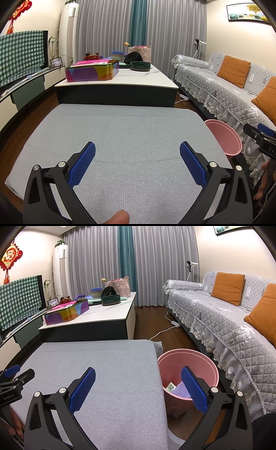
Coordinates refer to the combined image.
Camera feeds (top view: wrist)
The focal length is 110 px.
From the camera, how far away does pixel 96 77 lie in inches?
16.79

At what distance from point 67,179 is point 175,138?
1.017 feet

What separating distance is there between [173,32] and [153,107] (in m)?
2.17

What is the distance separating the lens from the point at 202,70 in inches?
55.47

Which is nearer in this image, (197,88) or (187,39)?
(197,88)

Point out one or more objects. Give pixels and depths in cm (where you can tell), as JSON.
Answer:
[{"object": "bare grey table", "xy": [131, 131], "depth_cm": 33.1}, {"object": "dark green dish", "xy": [140, 66], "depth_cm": 65.2}, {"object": "checked cloth", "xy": [20, 55]}, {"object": "colourful tin", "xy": [91, 72], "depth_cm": 41.1}, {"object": "bin", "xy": [224, 137], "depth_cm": 44.2}, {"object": "white-topped coffee table", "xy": [138, 81], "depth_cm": 45.6}]

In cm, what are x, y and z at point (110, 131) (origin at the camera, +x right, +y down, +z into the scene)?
(-8.6, 5.9, 32.2)

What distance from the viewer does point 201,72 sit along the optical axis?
3.508 ft

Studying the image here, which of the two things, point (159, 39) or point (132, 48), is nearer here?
point (132, 48)

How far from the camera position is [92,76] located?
0.42 meters

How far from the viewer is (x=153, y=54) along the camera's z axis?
1971mm

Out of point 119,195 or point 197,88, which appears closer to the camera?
point 119,195

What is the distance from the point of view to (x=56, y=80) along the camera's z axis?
1263 millimetres

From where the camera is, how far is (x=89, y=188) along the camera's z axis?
6.40 inches

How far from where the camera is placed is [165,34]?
1.71 meters

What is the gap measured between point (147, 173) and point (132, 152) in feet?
0.23

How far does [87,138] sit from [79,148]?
42 millimetres

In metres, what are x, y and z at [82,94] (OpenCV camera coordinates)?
(-0.250, -0.080, 0.427)
